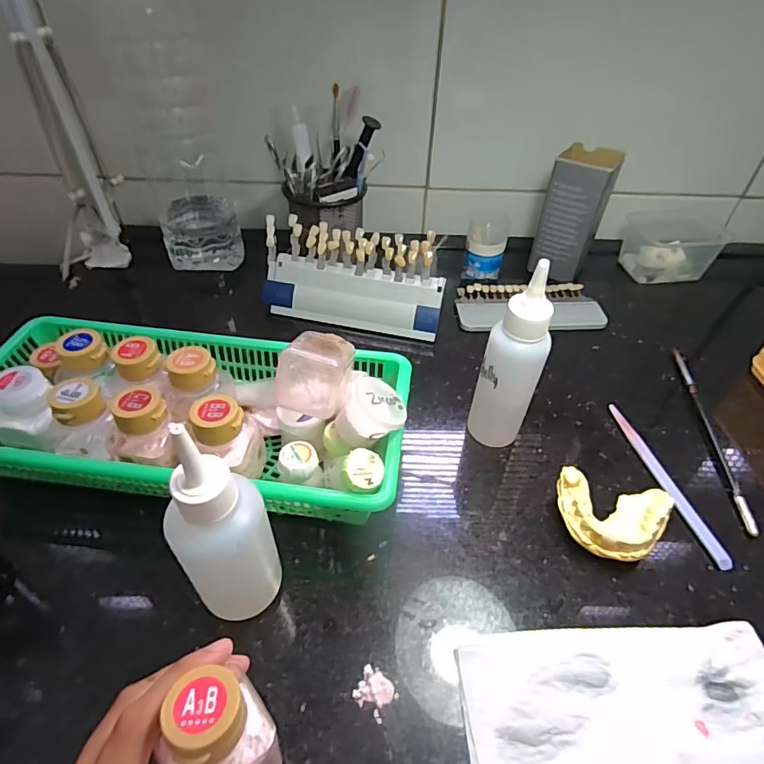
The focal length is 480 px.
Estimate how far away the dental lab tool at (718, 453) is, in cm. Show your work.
Edge pixels: (673, 348), (755, 538)
Real size across the line of sight: about 16.6 cm
Apparent size = sqrt((755 - 673)^2 + (538 - 348)^2) = 207 px
Depth = focal length * real size / apparent size = 480 * 16.6 / 207 = 38.5 cm
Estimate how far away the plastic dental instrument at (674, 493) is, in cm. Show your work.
Edge pixels: (611, 404), (730, 570)
Real size across the line of sight: about 15.0 cm
Apparent size = sqrt((730 - 611)^2 + (570 - 404)^2) = 204 px
Depth = focal length * real size / apparent size = 480 * 15.0 / 204 = 35.3 cm
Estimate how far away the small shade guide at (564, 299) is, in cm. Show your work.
Edge pixels: (455, 309), (602, 308)
Real size across the line of sight: about 15.1 cm
Apparent size = sqrt((602 - 455)^2 + (309 - 308)^2) = 147 px
Depth = focal length * real size / apparent size = 480 * 15.1 / 147 = 49.3 cm
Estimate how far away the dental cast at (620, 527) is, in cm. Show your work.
Edge pixels: (555, 488), (670, 518)
Real size across the line of sight: about 7.8 cm
Apparent size = sqrt((670 - 555)^2 + (518 - 488)^2) = 119 px
Depth = focal length * real size / apparent size = 480 * 7.8 / 119 = 31.5 cm
